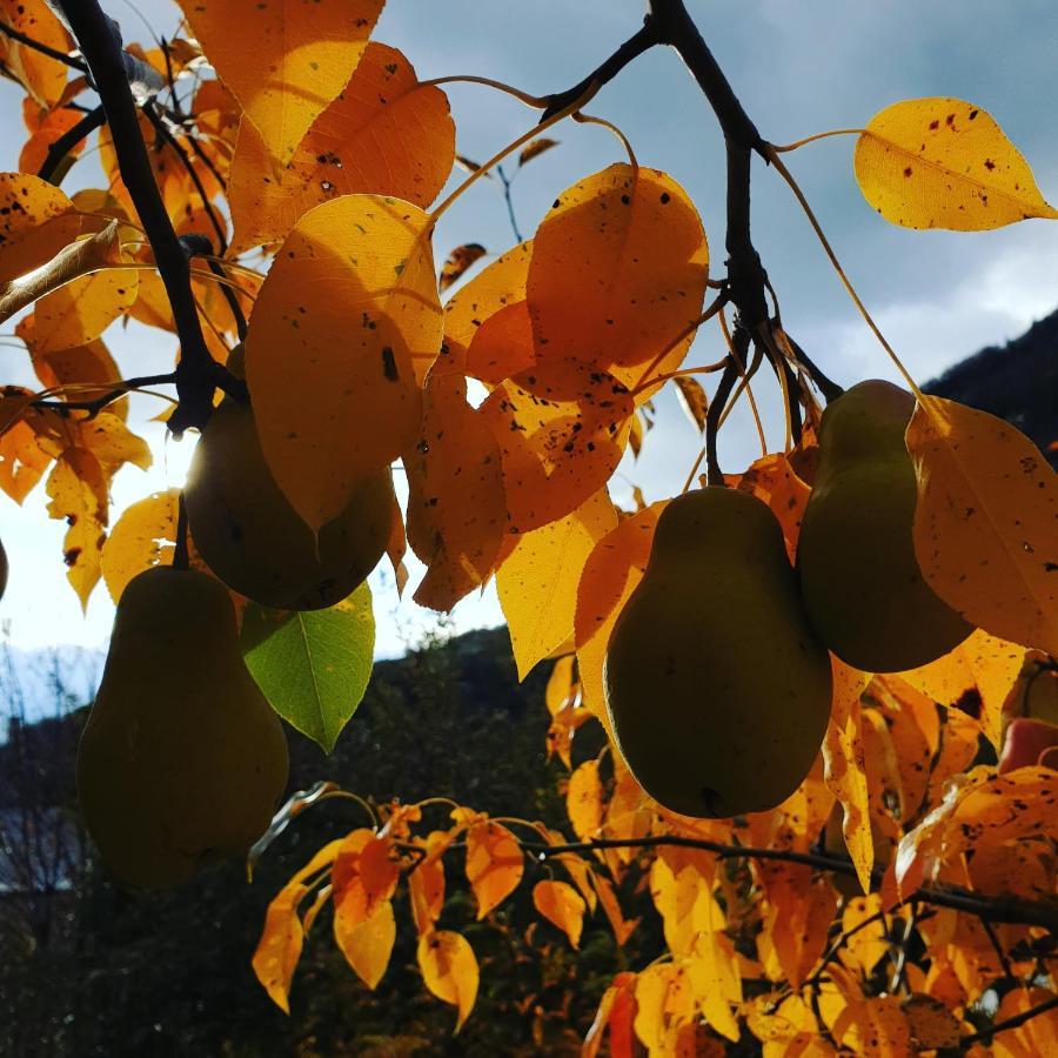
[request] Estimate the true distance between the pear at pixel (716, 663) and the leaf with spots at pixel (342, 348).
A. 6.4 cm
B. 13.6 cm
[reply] B.
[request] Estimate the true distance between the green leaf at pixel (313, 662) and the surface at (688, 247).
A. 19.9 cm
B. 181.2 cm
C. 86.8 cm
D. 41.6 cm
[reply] A.
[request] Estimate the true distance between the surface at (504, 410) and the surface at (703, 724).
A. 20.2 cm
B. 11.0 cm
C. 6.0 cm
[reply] B.
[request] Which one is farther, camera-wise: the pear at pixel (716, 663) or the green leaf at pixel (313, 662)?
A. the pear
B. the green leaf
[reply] B.
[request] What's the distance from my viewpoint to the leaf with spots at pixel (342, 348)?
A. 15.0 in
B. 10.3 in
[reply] A.
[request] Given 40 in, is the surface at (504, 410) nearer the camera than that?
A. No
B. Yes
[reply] B.
